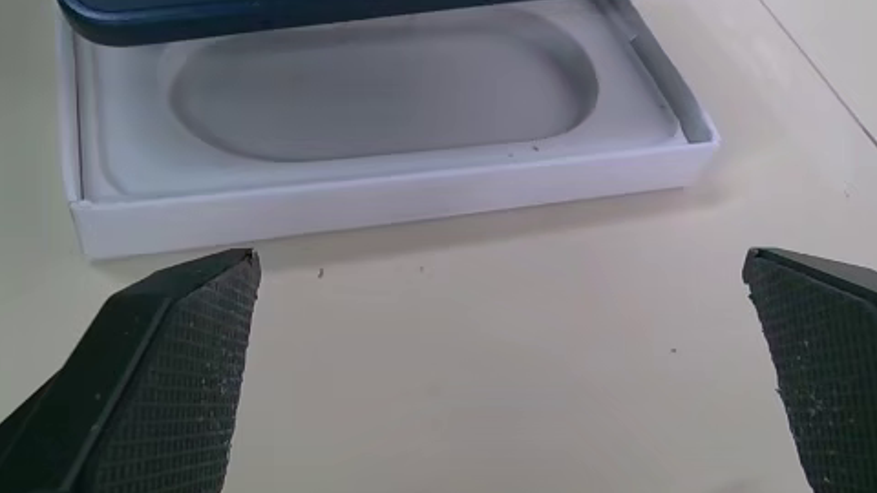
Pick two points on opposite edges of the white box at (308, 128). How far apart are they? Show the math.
Actual size ≈ 18.9 cm
Endpoints: (59, 140), (701, 110)
Apparent size = √((701 − 59)² + (140 − 110)²) = 643 px
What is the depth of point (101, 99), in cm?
19.2
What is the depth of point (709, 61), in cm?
27.7
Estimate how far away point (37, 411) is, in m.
0.062
